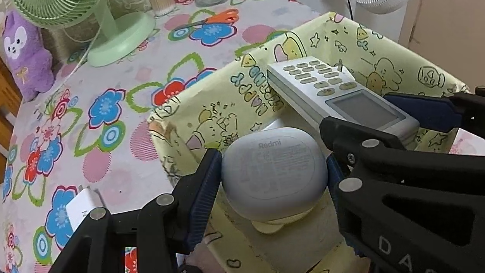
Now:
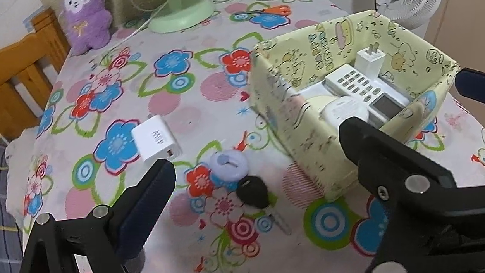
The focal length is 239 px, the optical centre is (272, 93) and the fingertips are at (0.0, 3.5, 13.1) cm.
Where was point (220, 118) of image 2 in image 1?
[151, 184]
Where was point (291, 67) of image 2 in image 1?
[216, 125]
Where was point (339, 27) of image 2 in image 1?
[280, 50]
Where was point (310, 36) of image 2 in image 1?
[234, 78]
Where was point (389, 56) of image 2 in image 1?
[361, 77]
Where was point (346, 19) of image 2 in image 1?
[290, 36]
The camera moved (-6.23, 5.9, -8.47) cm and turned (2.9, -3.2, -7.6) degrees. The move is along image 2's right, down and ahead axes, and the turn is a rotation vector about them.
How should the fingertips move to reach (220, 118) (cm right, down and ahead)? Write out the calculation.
Match in image 1: (151, 184)
Lens distortion: too large to triangulate
Depth by eye ~ 30.2 cm
Right of the camera = (x - centre x) * depth / focal length = (220 - 272) * 30.2 / 239 = -6.6 cm
Down from the camera = (y - centre y) * depth / focal length = (118 - 93) * 30.2 / 239 = 3.2 cm
Offset = (right, down, depth) - fingertips = (-6.6, 3.2, 30.2) - (0.0, 3.5, 13.1) = (-6.6, -0.3, 17.1) cm
Between the fingers? no
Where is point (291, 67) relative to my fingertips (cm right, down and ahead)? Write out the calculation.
Match in image 1: (216, 125)
Lens distortion: small
Without the rotation = (216, 125) rotated by (-2.9, 3.2, 7.6) degrees = (225, 130)
Shift in x = 225 - 291 = -66 px
Pixels from centre = 225 - 272 = -47 px
Depth = (focal length * move right - pixels from centre * move ahead) / shift = (239 * (-6.23) - (-47) * (-8.47)) / (-66) = (-1488.97 - 398.09) / (-66) = -1887.06 / (-66) = 28.6 cm
Right of the camera = (x - centre x) * depth / focal length = (291 - 272) * 28.6 / 239 = 2.3 cm
Down from the camera = (y - centre y) * depth / focal length = (67 - 93) * 28.6 / 239 = -3.1 cm
Offset = (right, down, depth) - fingertips = (2.3, -3.1, 28.6) - (0.0, 3.5, 13.1) = (2.3, -6.6, 15.5) cm
Between the fingers? no
